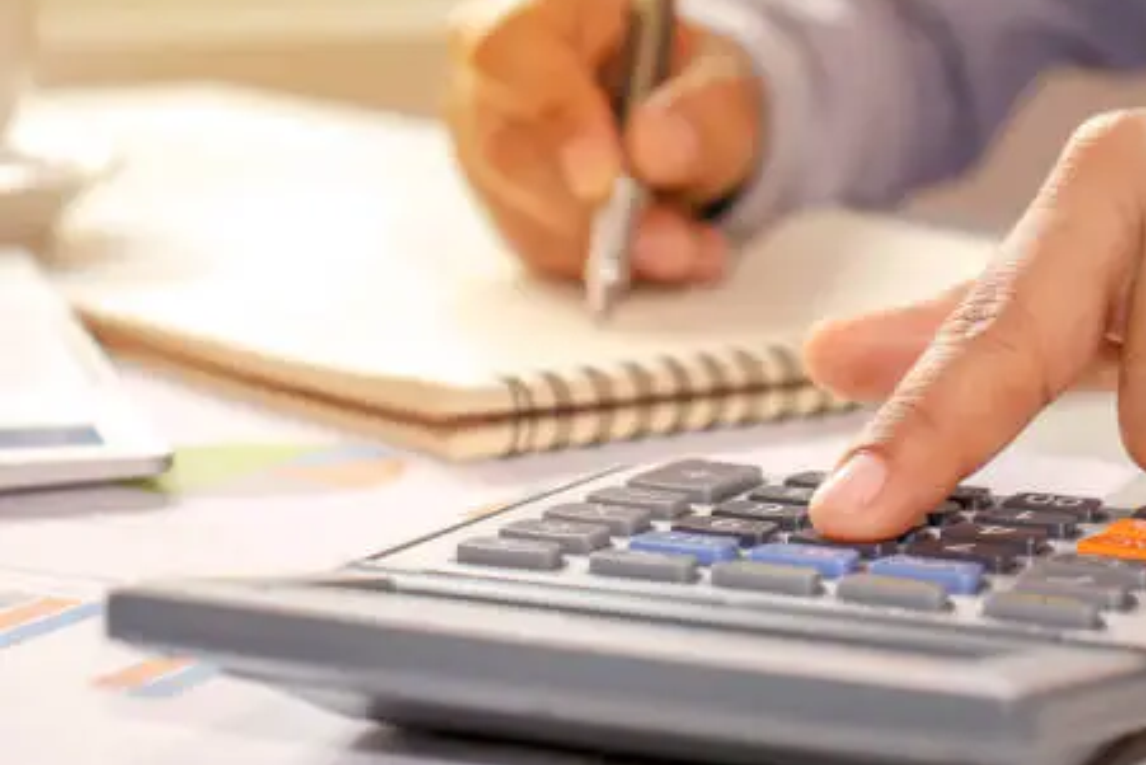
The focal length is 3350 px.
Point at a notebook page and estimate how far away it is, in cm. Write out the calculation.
Pixel: (420, 255)
Endpoints: (69, 224), (961, 278)
Apparent span = √((961 − 69)² + (278 − 224)²) = 894 px
True span ≈ 22.2 cm
Depth = focal length × true span / apparent span = 3350 × 22.2 / 894 = 83.2 cm
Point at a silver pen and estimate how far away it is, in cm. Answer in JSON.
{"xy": [646, 47], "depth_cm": 86.7}
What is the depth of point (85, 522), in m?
0.616
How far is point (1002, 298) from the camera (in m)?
0.582
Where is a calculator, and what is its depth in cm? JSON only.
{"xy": [768, 631], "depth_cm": 49.7}
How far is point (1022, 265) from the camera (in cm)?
58.7
